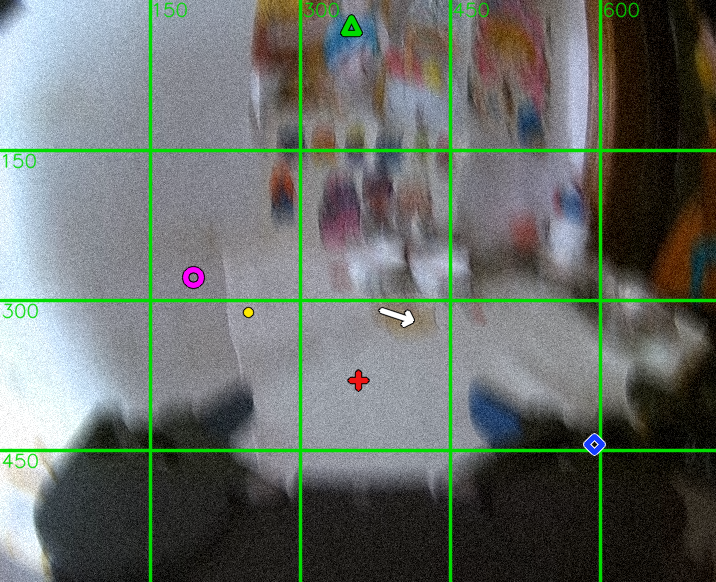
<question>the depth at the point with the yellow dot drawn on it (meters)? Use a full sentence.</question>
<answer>Along the camera's viewing axis, the point with the yellow dot drawn on it is 0.36 metres out.</answer>
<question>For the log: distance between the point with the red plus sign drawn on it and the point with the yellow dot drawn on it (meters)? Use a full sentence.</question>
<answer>Going straight from the point with the red plus sign drawn on it to the point with the yellow dot drawn on it covers 0.16 metres.</answer>
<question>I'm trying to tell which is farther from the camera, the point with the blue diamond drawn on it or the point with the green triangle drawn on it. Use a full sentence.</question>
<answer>Measured from the camera, the farther of the point with the blue diamond drawn on it and the point with the green triangle drawn on it is the point with the green triangle drawn on it.</answer>
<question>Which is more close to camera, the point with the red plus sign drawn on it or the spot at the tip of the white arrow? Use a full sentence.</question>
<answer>Between the point with the red plus sign drawn on it and the spot at the tip of the white arrow, the one more in the foreground is the point with the red plus sign drawn on it.</answer>
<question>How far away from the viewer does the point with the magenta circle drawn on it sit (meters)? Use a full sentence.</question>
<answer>The distance from the camera to the point with the magenta circle drawn on it is 0.51 metres.</answer>
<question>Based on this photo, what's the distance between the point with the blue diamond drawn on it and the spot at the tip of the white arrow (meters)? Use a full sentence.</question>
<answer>Straight-line distance, the point with the blue diamond drawn on it to the spot at the tip of the white arrow: 0.30 metres.</answer>
